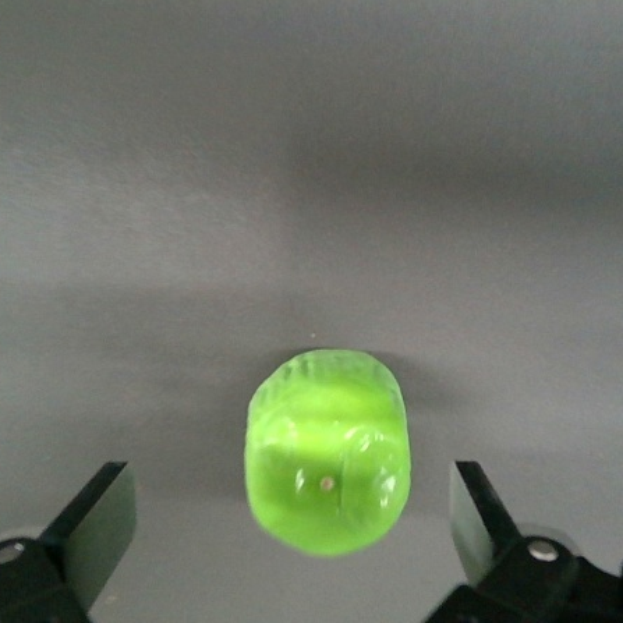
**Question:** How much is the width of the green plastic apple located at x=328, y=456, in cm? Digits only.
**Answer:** 5.6

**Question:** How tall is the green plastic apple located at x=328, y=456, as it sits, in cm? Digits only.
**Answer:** 6.9

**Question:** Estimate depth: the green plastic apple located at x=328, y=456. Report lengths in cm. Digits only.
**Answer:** 17.3

